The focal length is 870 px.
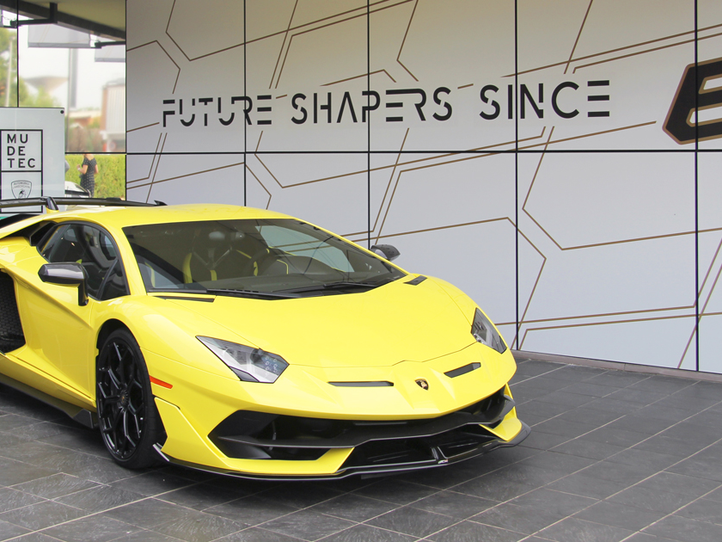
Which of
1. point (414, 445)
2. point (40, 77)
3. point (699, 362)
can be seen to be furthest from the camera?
point (40, 77)

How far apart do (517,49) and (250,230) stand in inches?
126

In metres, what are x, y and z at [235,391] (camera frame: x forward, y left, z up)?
(3.72, 0.53, -0.51)

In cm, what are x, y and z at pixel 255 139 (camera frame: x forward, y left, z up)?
(901, 109, 135)

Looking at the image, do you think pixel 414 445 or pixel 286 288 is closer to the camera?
pixel 414 445

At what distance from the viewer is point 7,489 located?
409 cm

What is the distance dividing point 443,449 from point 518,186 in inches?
146

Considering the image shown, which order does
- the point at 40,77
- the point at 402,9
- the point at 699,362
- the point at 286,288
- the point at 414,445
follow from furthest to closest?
the point at 40,77 > the point at 402,9 > the point at 699,362 > the point at 286,288 > the point at 414,445

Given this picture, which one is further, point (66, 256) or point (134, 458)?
point (66, 256)

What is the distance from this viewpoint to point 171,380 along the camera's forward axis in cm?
396

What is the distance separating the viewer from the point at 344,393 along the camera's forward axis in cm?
373

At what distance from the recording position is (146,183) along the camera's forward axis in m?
9.89

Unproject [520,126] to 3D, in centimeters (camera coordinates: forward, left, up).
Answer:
(725, -132, 120)

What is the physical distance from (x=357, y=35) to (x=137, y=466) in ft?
16.8

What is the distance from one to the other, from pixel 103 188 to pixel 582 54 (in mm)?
5744

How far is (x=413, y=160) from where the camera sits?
784 centimetres

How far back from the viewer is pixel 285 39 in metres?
8.72

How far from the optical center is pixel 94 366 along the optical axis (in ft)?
15.1

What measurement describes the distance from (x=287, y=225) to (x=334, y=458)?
2128 mm

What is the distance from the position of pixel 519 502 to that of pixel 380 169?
183 inches

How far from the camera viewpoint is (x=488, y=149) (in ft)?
24.4

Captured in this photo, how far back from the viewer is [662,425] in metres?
5.20

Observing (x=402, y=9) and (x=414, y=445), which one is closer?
(x=414, y=445)
